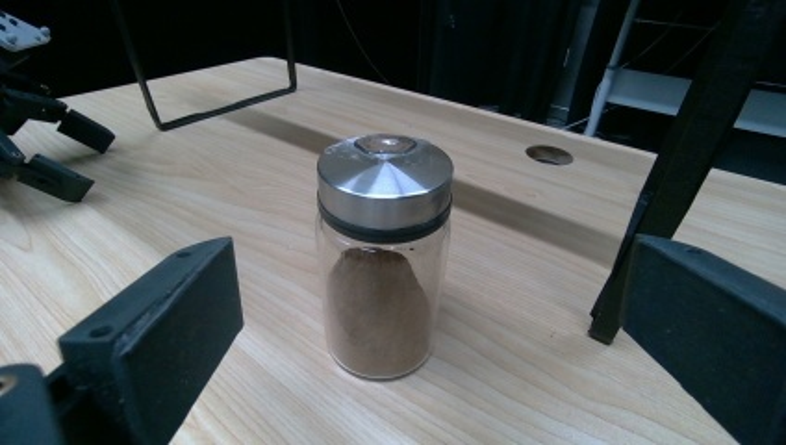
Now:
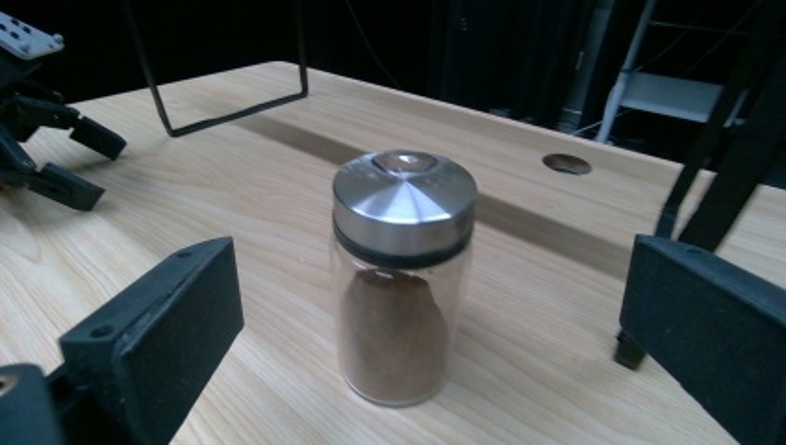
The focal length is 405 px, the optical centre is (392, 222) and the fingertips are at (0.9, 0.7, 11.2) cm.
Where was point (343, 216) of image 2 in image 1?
[328, 194]
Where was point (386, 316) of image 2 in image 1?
[370, 291]
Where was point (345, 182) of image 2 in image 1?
[329, 163]
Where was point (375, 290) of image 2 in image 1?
[359, 265]
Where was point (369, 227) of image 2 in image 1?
[352, 202]
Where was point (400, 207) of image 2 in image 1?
[381, 184]
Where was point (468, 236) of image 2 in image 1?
[445, 212]
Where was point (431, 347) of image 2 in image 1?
[413, 323]
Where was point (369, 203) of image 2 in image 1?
[352, 181]
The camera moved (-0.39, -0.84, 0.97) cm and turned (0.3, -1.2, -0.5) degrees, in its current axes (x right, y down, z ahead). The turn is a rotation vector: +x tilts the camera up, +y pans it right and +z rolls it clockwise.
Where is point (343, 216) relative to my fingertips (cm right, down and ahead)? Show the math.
Same point in image 1: (328, 194)
Lens distortion: small
Without the rotation = (328, 194) rotated by (-0.3, 1.2, 0.5) degrees = (337, 196)
Shift in y = 196 - 216 = -20 px
Pixels from centre = 196 - 222 = -26 px
Depth = (focal length * move down - pixels from centre * move ahead) / shift = (405 * (-0.84) - (-26) * 0.97) / (-20) = (-340.2 - (-25.22)) / (-20) = -314.98 / (-20) = 15.7 cm
Right of the camera = (x - centre x) * depth / focal length = (343 - 392) * 15.7 / 405 = -1.9 cm
Down from the camera = (y - centre y) * depth / focal length = (216 - 222) * 15.7 / 405 = -0.2 cm
From the fingertips = (right, down, depth) - fingertips = (-1.9, -0.2, 15.7) - (0.9, 0.7, 11.2) = (-2.8, -0.9, 4.5) cm
If I closed now, would that point be between the fingertips? no
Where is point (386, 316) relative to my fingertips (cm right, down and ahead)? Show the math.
Same point in image 1: (370, 291)
Lens distortion: small
Without the rotation = (370, 291) rotated by (-0.3, 1.2, 0.5) degrees = (378, 293)
Shift in y = 293 - 316 = -23 px
Pixels from centre = 293 - 222 = 71 px
Depth = (focal length * move down - pixels from centre * move ahead) / shift = (405 * (-0.84) - 71 * 0.97) / (-23) = (-340.2 - 68.87) / (-23) = -409.07 / (-23) = 17.8 cm
Right of the camera = (x - centre x) * depth / focal length = (386 - 392) * 17.8 / 405 = -0.3 cm
Down from the camera = (y - centre y) * depth / focal length = (316 - 222) * 17.8 / 405 = 4.1 cm
From the fingertips = (right, down, depth) - fingertips = (-0.3, 4.1, 17.8) - (0.9, 0.7, 11.2) = (-1.2, 3.4, 6.6) cm
If I closed now, would that point be between the fingertips? no
